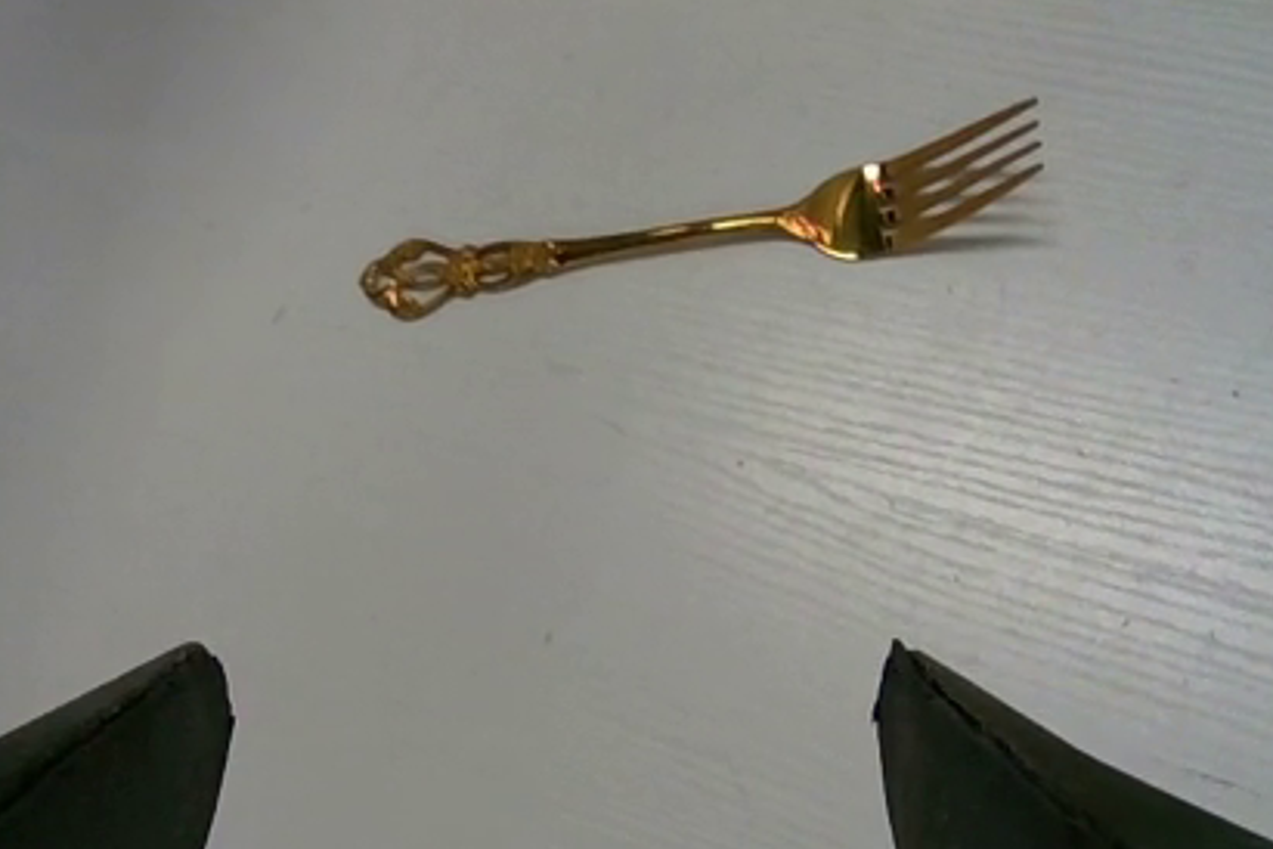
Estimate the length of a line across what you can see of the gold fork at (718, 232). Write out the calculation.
Physical size ≈ 19.4 cm
Edge pixels: (382, 309), (1034, 160)
Size in pixels = √((1034 - 382)² + (309 - 160)²) = 669 px
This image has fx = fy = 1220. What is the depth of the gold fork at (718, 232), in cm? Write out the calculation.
Depth = focal length × physical size / size in pixels = 1220 × 19.4 / 669 = 35.4 cm
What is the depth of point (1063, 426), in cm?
30.5
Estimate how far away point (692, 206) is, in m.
0.351
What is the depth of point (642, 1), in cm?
36.9
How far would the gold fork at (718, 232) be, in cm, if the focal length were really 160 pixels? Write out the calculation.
Depth = focal length × physical size / size in pixels = 160 × 19.4 / 669 = 4.6 cm
